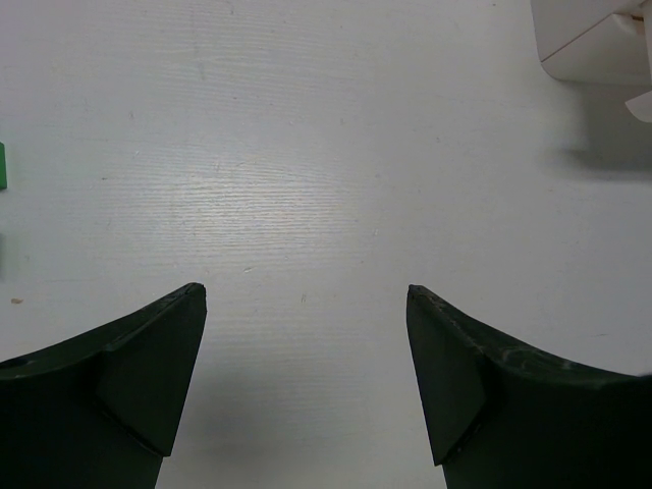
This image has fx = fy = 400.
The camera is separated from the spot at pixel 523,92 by 39.0cm.
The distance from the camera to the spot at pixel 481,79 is 37.9cm.
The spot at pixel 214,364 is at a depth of 29.6cm.
